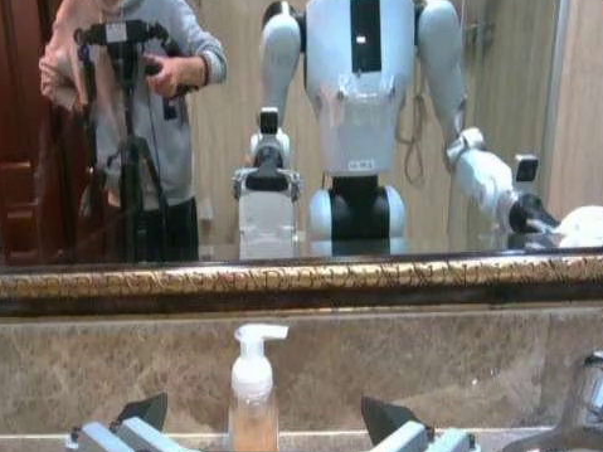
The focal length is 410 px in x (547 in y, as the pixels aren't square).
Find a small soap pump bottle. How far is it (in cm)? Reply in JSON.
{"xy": [254, 408], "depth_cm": 39.0}
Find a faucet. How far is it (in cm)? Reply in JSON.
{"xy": [593, 450], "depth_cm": 39.8}
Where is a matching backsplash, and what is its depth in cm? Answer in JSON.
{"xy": [484, 368], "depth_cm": 48.5}
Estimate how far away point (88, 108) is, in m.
1.42
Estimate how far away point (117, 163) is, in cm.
142.6
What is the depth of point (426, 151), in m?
2.57
